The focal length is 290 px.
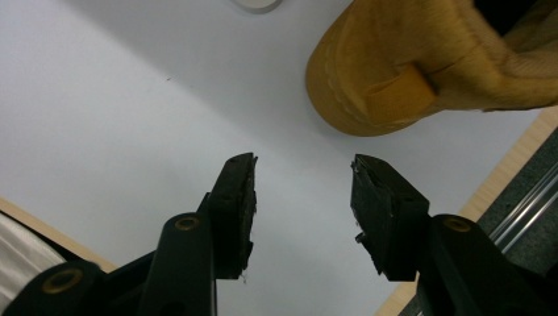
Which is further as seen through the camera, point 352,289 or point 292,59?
point 352,289

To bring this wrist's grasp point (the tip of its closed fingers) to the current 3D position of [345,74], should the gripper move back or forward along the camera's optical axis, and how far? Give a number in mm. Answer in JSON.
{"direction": "forward", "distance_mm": 48}

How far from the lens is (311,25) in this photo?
8.49 inches

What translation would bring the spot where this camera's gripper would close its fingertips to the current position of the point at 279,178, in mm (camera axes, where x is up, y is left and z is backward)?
(-10, 8, -122)

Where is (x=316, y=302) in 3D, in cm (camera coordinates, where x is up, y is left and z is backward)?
(-12.7, -3.4, -25.1)

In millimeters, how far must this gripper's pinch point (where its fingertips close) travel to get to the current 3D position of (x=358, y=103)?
75

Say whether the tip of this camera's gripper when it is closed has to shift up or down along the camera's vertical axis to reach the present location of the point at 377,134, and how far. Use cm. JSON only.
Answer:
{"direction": "up", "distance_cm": 2.3}

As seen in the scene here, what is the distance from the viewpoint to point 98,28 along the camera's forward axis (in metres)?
0.215

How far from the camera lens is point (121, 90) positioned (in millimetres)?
222

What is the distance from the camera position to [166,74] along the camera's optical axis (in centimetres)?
22.1

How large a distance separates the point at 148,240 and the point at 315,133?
0.545ft

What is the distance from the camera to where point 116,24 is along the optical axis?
21.5 cm

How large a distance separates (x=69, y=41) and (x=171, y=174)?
0.127m

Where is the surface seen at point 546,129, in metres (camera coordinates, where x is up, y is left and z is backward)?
(0.024, -0.231, -0.245)

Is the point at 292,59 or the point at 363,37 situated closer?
the point at 363,37

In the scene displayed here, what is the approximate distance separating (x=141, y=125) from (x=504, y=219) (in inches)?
43.82

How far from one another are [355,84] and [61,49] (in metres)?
0.221

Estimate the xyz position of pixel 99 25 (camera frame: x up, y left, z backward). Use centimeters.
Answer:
(10.0, 13.6, -21.5)

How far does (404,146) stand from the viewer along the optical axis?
231 millimetres

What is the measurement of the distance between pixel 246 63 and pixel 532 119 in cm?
23.3

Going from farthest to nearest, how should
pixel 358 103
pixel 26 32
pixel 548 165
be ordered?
pixel 548 165
pixel 26 32
pixel 358 103

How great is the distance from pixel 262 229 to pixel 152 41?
0.565 ft

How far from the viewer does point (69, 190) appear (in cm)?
23.4

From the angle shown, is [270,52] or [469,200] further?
[469,200]

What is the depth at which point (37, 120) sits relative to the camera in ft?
0.738

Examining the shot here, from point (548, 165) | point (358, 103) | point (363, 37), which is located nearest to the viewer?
point (363, 37)

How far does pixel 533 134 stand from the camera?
9.59 inches
